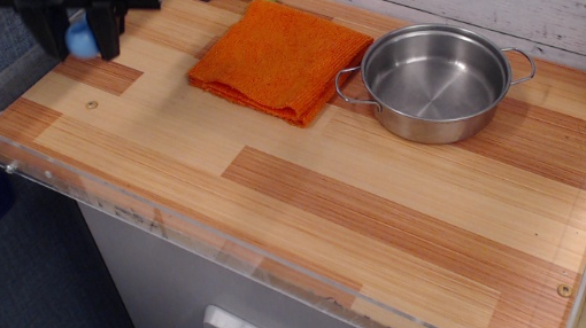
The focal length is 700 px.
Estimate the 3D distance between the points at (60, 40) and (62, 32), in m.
0.007
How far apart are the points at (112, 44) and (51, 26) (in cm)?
3.6
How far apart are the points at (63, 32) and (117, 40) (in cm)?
4.2
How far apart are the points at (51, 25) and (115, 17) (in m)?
0.042
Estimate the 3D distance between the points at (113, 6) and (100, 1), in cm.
0.7
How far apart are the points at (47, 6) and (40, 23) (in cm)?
1.1
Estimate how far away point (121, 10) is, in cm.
41.3
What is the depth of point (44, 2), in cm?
39.9
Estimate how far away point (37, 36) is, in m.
0.411
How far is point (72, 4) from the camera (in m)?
0.403
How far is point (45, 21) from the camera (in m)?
0.401
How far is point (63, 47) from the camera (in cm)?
43.4
